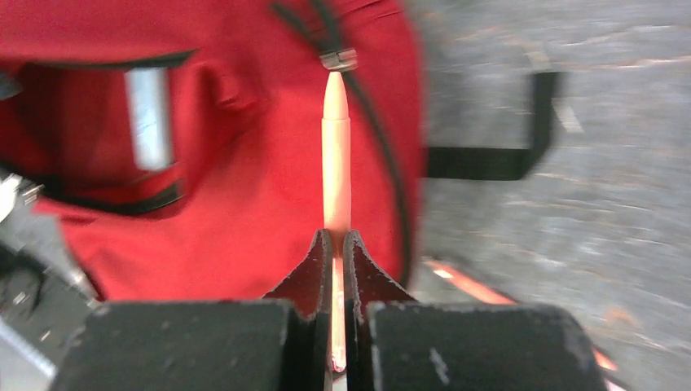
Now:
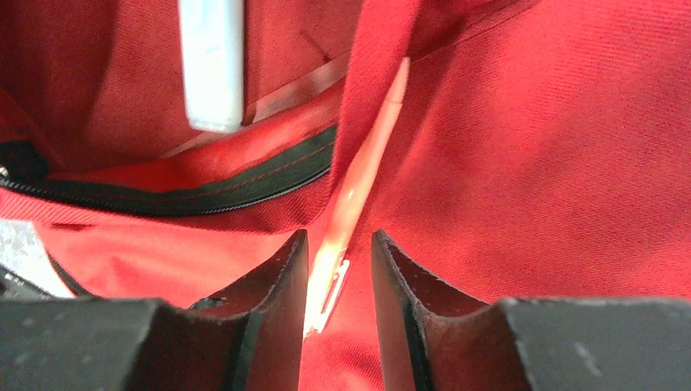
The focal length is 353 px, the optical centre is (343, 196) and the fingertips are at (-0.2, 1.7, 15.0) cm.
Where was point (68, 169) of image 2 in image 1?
[74, 190]
